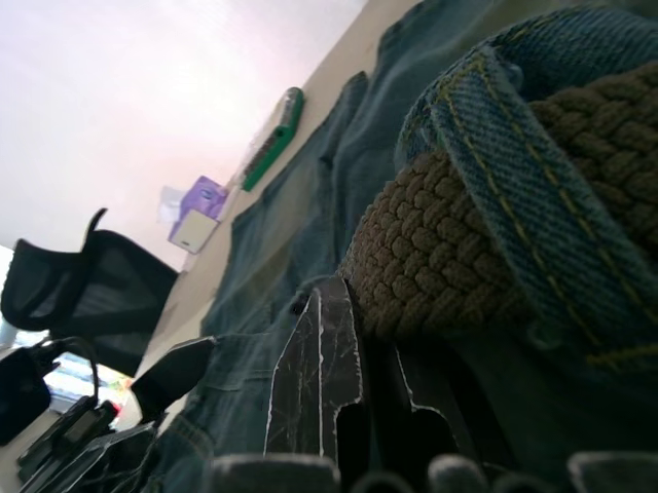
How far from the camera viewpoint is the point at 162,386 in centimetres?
25.7

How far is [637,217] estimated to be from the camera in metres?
0.053

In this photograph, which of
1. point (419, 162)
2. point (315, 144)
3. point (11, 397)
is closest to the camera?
point (419, 162)

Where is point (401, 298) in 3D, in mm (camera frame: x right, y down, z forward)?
(12, 9, 67)

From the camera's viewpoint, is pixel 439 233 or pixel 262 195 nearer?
pixel 439 233

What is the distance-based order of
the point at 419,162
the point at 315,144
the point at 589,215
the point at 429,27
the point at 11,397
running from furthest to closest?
the point at 315,144
the point at 429,27
the point at 11,397
the point at 419,162
the point at 589,215

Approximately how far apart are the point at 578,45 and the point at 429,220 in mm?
44

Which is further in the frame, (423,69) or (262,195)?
(262,195)

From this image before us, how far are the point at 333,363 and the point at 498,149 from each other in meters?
0.041

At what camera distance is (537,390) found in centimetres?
9.7

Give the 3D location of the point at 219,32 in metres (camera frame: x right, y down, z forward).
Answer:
(-0.226, -0.430, 0.812)

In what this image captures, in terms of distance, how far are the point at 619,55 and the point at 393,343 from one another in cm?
6.4

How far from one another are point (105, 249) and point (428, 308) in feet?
3.637

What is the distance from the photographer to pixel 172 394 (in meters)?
0.259

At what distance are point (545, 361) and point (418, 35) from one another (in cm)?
29.0

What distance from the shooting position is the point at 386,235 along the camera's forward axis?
76mm

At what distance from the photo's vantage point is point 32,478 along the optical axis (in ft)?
0.688

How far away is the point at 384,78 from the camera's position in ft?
1.120

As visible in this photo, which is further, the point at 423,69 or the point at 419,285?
the point at 423,69

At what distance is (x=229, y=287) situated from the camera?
459 mm

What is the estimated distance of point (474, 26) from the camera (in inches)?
9.45

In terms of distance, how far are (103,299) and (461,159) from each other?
49.59 inches

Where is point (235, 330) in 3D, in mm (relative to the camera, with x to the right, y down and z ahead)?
(-83, 75, 353)
